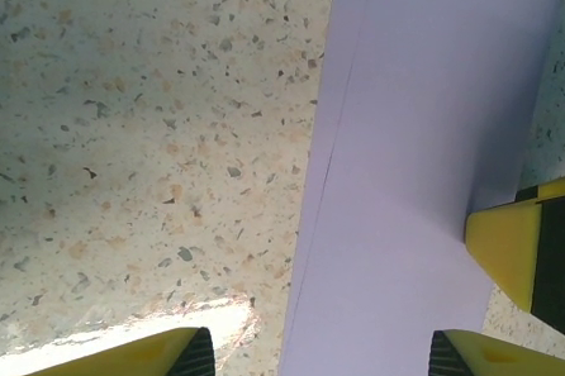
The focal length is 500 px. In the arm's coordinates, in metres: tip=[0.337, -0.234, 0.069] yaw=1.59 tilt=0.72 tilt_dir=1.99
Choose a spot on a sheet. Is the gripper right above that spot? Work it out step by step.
Sheet: at (428, 122)
Where the gripper would land: (190, 260)
Offset right in the picture ≈ 0.098 m
Offset up in the picture ≈ 0.033 m
Picture right, in the arm's axes = (cos(yaw), sin(yaw)) = (cos(1.59), sin(1.59)) = (-0.019, 1.000)
Picture up, in the arm's axes = (-sin(yaw), cos(yaw)) = (-1.000, -0.019)
Move = offset right × picture right + offset up × picture up = 0.098 × (-0.019, 1.000) + 0.033 × (-1.000, -0.019) = (-0.035, 0.097) m
Target = tip + move = (0.337, -0.234) + (-0.035, 0.097) = (0.302, -0.137) m
Length of the move = √((-0.035)² + 0.097²) = 0.103 m
Lined up (within 0.02 m)? 0.103 ≥ 0.02, so no
